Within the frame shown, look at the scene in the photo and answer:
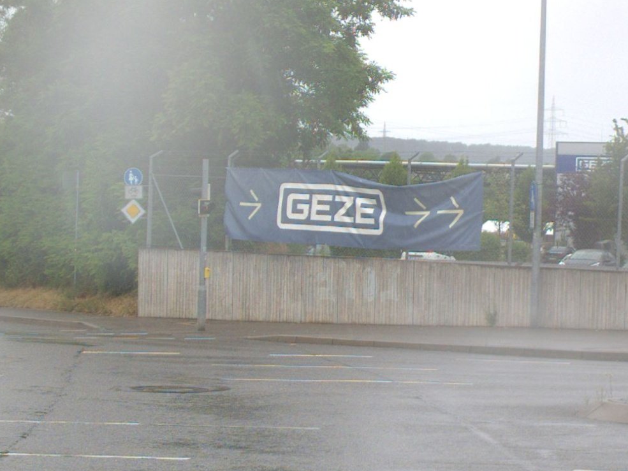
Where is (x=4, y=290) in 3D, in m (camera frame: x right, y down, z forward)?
(-9.81, 1.73, 69.41)

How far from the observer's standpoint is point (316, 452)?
52.8 feet

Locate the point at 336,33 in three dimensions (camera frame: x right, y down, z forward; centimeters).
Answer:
(51, -450, 4900)

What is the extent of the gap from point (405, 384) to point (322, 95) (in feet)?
81.6

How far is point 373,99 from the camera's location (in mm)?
50831

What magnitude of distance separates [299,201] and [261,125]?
4105mm

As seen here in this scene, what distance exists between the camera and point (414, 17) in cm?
5115

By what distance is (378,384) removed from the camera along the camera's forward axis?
2578 centimetres

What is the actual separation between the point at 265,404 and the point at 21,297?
44.9m

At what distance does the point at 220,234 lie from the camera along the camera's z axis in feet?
162

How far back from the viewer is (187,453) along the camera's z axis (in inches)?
651

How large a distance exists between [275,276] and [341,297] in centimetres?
198

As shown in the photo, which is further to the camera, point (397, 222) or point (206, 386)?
point (397, 222)

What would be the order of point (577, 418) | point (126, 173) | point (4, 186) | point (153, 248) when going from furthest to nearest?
point (4, 186) → point (126, 173) → point (153, 248) → point (577, 418)

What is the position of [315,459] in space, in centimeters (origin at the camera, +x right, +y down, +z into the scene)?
(1, 162, 1593)

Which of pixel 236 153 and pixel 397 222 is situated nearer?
pixel 397 222

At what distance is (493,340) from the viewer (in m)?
35.4

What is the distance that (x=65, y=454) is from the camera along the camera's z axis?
53.2 feet

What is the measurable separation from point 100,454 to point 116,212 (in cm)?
3790

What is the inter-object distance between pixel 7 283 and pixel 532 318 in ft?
109

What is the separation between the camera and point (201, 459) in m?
15.9

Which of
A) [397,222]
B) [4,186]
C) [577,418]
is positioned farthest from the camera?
[4,186]

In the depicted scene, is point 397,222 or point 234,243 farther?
point 234,243
